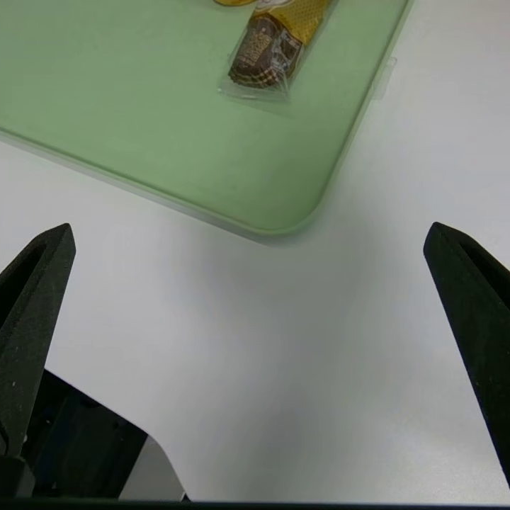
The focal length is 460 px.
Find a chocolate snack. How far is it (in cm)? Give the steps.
Location: (294, 29)
Edges: (247, 25), (302, 51)
Size in pixels = sqrt((302 - 247)^2 + (51 - 25)^2) = 61 px
Physical size ≈ 3.9 cm
Depth = focal length * physical size / size in pixels = 460 * 3.9 / 61 = 29.4 cm
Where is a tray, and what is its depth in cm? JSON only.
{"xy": [83, 75], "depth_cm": 36.7}
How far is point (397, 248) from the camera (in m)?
0.267
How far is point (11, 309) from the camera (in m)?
0.085
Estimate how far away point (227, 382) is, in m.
0.282
